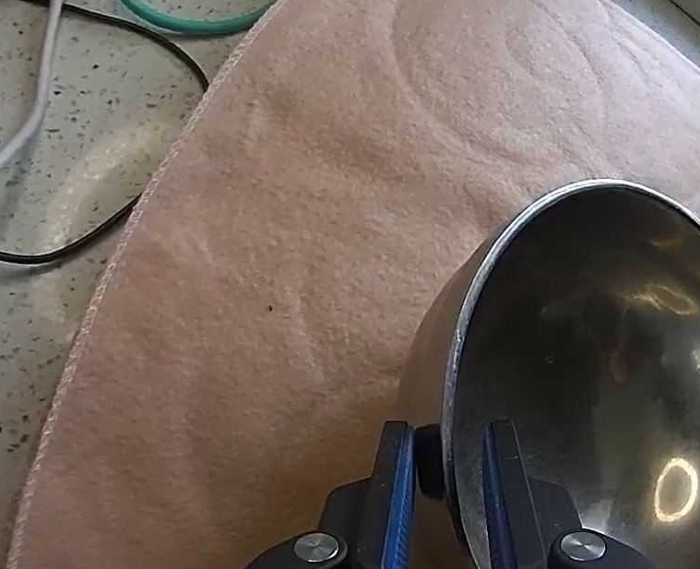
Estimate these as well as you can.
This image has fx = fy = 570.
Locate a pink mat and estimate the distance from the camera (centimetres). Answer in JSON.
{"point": [323, 159], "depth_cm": 21.0}

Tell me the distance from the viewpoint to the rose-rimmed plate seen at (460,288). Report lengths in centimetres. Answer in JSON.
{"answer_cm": null}

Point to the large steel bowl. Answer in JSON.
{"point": [618, 380]}

